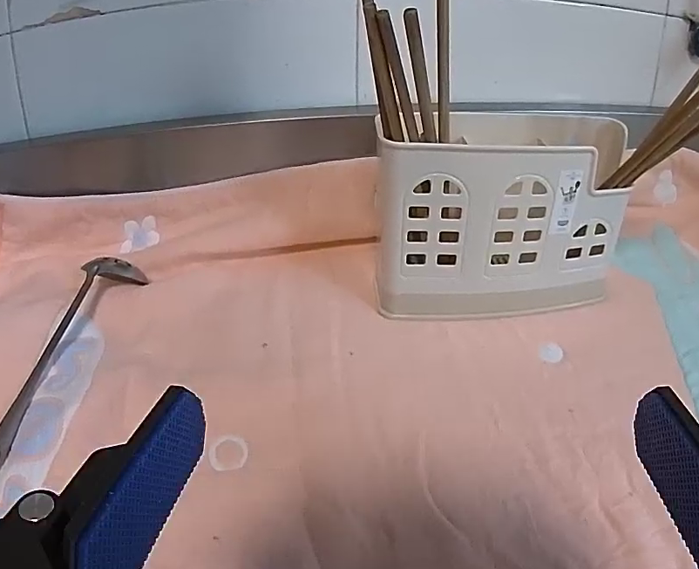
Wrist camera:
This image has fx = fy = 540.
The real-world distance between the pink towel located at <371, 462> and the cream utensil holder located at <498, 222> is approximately 18 cm.
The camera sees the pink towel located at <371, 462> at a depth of 30 cm.
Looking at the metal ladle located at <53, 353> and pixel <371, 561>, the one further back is the metal ladle located at <53, 353>.
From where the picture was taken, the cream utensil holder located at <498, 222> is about 36 cm away.
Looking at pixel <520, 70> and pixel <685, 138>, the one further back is pixel <520, 70>.
